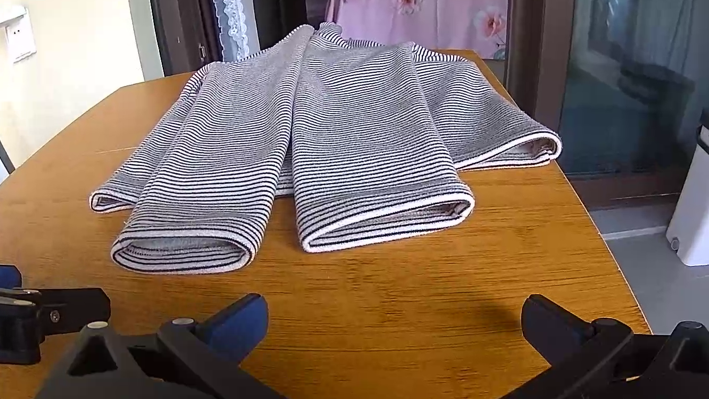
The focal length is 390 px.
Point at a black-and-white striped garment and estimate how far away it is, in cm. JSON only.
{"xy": [375, 175], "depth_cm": 22.3}
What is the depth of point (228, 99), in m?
0.322
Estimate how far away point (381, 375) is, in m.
0.139
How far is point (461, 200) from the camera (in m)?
0.194
